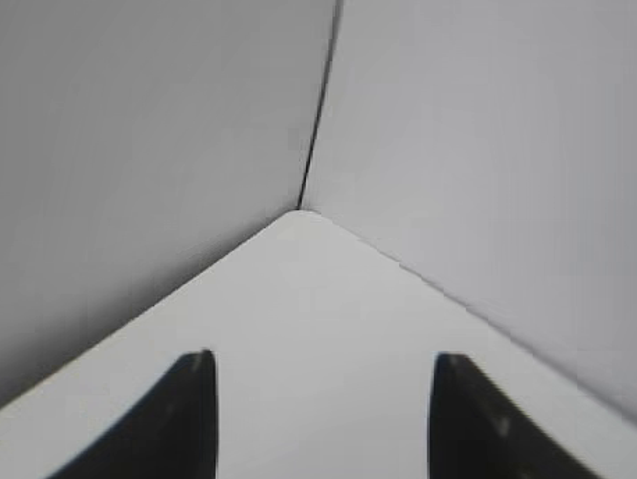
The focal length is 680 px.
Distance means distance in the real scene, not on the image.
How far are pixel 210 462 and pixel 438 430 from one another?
0.037m

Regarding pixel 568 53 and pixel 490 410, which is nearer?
pixel 490 410

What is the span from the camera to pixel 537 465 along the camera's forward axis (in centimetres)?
8.3

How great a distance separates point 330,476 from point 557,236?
206mm

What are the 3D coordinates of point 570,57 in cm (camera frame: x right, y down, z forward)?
(14.2, -10.2, 38.5)

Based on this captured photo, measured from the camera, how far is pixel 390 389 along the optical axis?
0.467 meters

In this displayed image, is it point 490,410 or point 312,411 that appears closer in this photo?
point 490,410

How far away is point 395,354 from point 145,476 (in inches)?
16.65

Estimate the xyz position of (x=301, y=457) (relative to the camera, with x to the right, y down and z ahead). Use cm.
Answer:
(-1.0, 12.8, 40.6)

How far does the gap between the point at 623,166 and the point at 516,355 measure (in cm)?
18.6

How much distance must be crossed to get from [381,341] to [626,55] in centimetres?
24.8

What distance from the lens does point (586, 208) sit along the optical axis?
0.418m

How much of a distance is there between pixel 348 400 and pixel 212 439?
34.5cm

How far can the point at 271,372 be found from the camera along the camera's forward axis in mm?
447

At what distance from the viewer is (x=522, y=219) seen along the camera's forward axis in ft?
1.487

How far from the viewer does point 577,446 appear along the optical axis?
0.471 m

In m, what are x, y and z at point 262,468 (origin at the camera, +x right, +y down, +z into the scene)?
(-0.032, 0.130, 0.392)

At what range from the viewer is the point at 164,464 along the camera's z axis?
8.6 centimetres

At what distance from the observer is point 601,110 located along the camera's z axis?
38.6 centimetres

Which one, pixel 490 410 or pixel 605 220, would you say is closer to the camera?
pixel 490 410

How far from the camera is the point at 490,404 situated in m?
0.098
